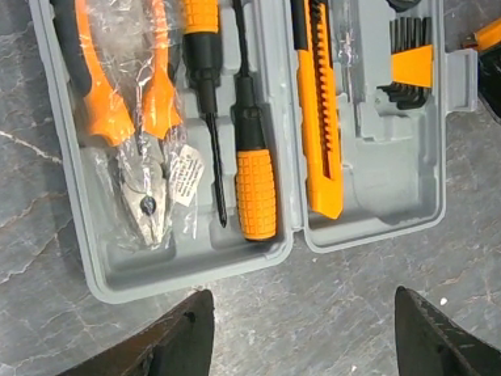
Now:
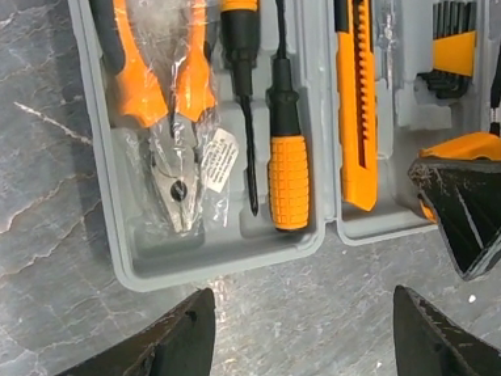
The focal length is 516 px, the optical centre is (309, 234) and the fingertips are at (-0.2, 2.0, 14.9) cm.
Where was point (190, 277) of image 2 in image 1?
[163, 288]
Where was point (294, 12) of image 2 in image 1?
[254, 32]
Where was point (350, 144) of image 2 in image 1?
[314, 156]
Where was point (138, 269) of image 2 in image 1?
[111, 282]
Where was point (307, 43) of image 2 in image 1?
[268, 62]
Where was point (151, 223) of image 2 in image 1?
[122, 238]
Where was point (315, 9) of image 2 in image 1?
[274, 29]
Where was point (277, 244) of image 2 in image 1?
[246, 254]
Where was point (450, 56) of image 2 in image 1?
[409, 70]
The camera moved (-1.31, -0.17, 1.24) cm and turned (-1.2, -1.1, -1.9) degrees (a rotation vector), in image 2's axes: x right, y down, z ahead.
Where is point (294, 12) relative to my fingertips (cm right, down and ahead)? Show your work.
Same point in image 1: (254, 32)
Lens distortion: small
With the camera's turn undone = (254, 32) rotated by (1.2, 1.1, 1.9) degrees = (271, 18)
Disparity in x = 271 - 294 = -23 px
Pixels from centre = 271 - 309 = -38 px
Depth = (focal length * move right - pixels from centre * move ahead) / disparity = (516 * (-1.31) - (-38) * 1.24) / (-23) = (-675.96 - (-47.12)) / (-23) = -628.84 / (-23) = 27.3 cm
Right of the camera ≈ -0.8 cm
Down from the camera ≈ -11.9 cm
Offset = (right, down, depth) - fingertips = (-0.8, -11.9, 27.3) - (-0.2, 2.0, 14.9) = (-0.6, -13.9, 12.4) cm
Between the fingers? no
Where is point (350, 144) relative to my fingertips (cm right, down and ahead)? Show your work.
Same point in image 1: (314, 156)
Lens distortion: small
With the camera's turn undone = (314, 156) rotated by (1.2, 1.1, 1.9) degrees = (327, 145)
Disparity in x = 327 - 350 = -23 px
Pixels from centre = 327 - 309 = 18 px
Depth = (focal length * move right - pixels from centre * move ahead) / disparity = (516 * (-1.31) - 18 * 1.24) / (-23) = (-675.96 - 22.32) / (-23) = -698.28 / (-23) = 30.4 cm
Right of the camera = (x - centre x) * depth / focal length = (350 - 309) * 30.4 / 516 = 2.4 cm
Down from the camera = (y - centre y) * depth / focal length = (144 - 234) * 30.4 / 516 = -5.3 cm
Offset = (right, down, depth) - fingertips = (2.4, -5.3, 30.4) - (-0.2, 2.0, 14.9) = (2.6, -7.3, 15.5) cm
Between the fingers? no
